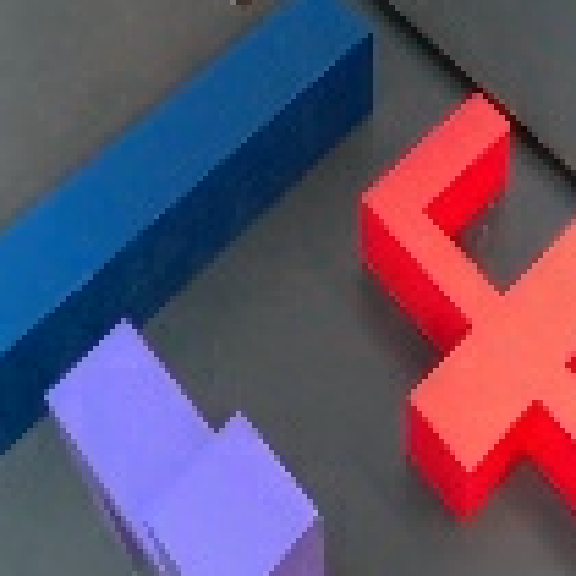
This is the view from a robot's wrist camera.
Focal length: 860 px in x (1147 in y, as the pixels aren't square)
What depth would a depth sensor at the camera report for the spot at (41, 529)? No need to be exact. about 319 mm
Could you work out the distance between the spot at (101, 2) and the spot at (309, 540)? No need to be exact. about 240 mm
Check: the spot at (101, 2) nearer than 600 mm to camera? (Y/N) Y
